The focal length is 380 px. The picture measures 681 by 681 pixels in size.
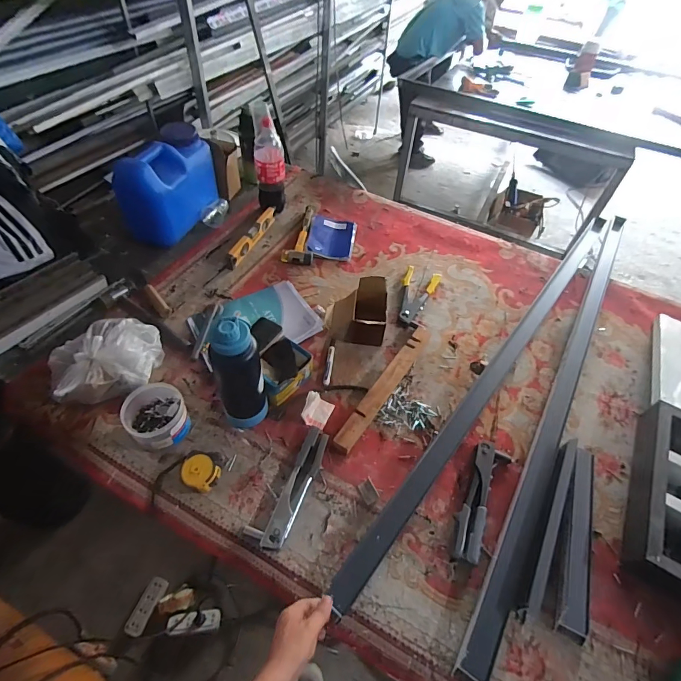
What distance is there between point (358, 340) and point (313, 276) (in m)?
0.28

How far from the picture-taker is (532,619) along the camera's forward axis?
25.64 inches

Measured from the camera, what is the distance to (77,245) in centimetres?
110.7

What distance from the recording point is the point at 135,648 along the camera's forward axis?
1.15 meters

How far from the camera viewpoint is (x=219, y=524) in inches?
27.99

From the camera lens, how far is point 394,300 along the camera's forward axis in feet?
3.68

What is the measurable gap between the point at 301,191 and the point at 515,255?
0.80 meters

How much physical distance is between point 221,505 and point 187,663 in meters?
0.83

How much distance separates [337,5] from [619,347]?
2.41 meters

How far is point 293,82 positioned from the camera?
2187mm

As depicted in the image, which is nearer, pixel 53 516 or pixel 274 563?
pixel 274 563

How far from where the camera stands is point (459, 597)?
2.161 feet

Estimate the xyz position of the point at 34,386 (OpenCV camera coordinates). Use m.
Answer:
(-0.735, 0.111, 0.908)

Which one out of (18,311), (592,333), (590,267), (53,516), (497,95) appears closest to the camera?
(18,311)

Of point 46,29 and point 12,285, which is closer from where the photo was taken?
point 12,285

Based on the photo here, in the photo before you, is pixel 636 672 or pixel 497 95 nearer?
pixel 636 672

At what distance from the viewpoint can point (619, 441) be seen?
0.90 meters

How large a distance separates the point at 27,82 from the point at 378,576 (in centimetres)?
192.0

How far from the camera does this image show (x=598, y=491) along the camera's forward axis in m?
0.80

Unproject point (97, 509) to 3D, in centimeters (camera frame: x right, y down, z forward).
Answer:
(-92.6, 64.6, 144.3)

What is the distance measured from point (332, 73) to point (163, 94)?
133.0cm

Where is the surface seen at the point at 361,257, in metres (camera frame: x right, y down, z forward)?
(0.069, -0.267, 1.221)

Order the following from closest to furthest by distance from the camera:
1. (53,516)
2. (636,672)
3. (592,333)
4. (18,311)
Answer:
(636,672) → (18,311) → (592,333) → (53,516)
